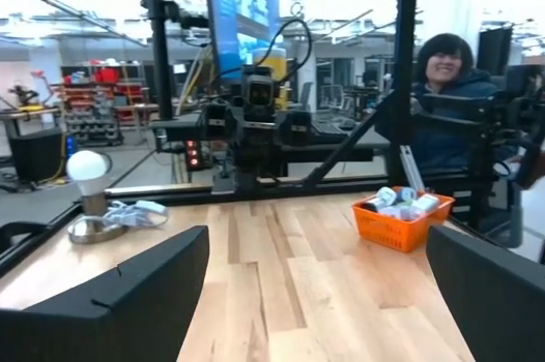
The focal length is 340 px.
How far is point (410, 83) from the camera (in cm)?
74.5
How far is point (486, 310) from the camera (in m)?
0.08
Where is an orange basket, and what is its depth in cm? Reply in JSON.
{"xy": [398, 234], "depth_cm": 50.6}
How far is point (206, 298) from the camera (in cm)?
41.5
